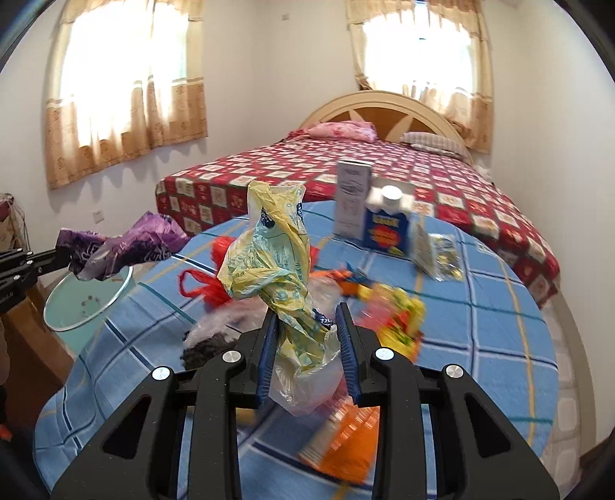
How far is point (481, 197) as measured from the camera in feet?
2.123

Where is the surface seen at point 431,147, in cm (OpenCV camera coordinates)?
(111.6, -92.4, 172.9)

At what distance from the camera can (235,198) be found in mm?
796

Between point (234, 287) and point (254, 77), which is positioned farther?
point (254, 77)

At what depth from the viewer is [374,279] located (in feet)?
0.991

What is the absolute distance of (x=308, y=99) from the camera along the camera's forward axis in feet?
7.645

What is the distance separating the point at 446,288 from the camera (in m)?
0.277

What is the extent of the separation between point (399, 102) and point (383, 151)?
3.427ft

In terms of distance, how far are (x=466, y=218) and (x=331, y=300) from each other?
49.7cm

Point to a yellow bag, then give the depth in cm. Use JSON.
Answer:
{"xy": [277, 269], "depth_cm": 12.1}

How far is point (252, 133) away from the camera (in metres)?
2.616

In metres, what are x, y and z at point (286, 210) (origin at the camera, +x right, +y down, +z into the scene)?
(-0.011, -0.025, 0.144)

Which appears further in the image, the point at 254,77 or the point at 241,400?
the point at 254,77

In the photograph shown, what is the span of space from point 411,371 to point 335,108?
2720 millimetres

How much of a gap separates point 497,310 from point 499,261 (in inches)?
5.27

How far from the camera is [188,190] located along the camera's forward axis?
905 millimetres

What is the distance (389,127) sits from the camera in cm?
209.0

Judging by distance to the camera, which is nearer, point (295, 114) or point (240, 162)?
point (240, 162)
